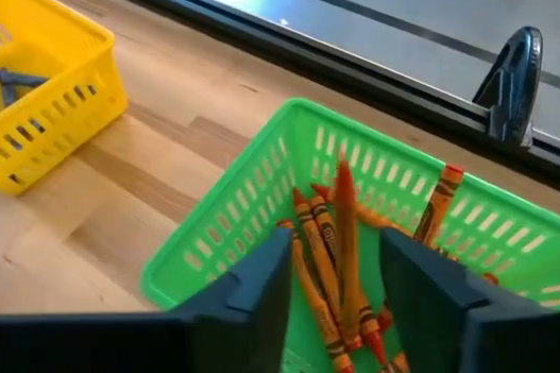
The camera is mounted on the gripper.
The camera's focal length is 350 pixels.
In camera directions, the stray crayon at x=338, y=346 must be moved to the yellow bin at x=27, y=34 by 23 centimetres to the left, 19 centimetres up and 10 centimetres forward.
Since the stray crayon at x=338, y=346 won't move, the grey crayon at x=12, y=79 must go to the right in the image to meet it.
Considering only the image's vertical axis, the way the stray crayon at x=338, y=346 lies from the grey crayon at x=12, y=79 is down.
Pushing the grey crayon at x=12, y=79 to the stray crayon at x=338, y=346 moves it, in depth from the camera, closer
